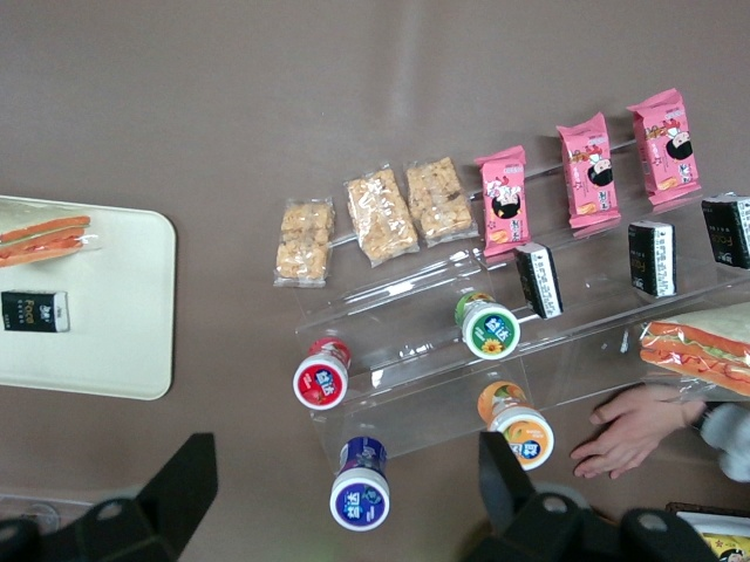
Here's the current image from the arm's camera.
how long the blue-lidded bottle is? (in millimetres)
93

How broad is the blue-lidded bottle? (in millimetres)
51

How far is the cream tray at (117, 315) to the green gum at (489, 328)? (in millimetres)
503

